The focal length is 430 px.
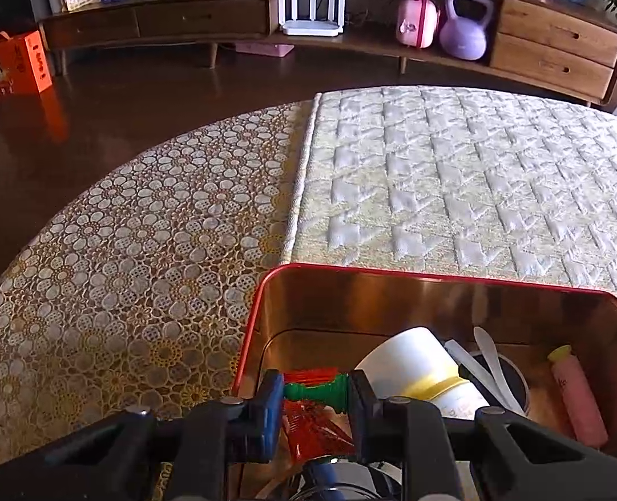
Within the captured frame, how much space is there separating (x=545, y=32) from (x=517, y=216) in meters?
1.373

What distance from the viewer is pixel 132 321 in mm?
242

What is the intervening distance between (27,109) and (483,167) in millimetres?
1961

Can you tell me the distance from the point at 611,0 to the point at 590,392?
1.832 m

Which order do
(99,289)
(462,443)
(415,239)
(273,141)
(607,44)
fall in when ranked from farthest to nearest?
(607,44) > (273,141) > (415,239) > (99,289) > (462,443)

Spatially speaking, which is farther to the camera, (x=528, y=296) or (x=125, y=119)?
(x=125, y=119)

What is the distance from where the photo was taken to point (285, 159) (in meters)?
0.356

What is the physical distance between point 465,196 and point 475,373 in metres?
0.173

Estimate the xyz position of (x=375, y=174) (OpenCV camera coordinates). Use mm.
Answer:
(53, -61, 334)

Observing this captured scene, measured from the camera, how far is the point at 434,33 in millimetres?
1434

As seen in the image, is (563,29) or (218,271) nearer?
(218,271)

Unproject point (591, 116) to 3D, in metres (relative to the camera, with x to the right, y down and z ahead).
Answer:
(0.369, -0.183, 0.454)

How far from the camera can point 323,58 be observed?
173.0 centimetres

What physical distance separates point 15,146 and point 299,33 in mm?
1193

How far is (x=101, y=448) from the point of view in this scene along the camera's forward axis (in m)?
0.074

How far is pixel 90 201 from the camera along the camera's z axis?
1.055 feet

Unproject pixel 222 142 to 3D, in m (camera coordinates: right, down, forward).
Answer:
(-0.077, -0.098, 0.375)

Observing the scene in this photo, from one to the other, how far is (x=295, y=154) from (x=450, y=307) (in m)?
0.213

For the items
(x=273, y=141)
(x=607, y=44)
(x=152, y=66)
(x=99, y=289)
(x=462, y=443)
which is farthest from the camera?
(x=152, y=66)

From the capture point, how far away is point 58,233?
29.6cm

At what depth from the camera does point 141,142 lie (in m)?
1.287

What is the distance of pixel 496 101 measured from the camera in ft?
1.446

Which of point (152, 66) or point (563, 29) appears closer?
point (563, 29)
